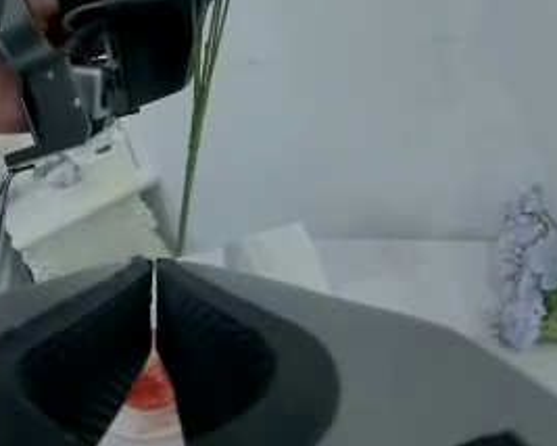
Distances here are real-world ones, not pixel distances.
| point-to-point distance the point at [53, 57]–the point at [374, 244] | 47 centimeters |
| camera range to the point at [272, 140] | 56 centimeters |
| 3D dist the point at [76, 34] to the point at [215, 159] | 57 centimeters |
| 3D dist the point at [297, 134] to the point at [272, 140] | 6 centimeters |
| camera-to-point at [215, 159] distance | 68 centimeters |
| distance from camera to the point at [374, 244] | 49 centimeters |
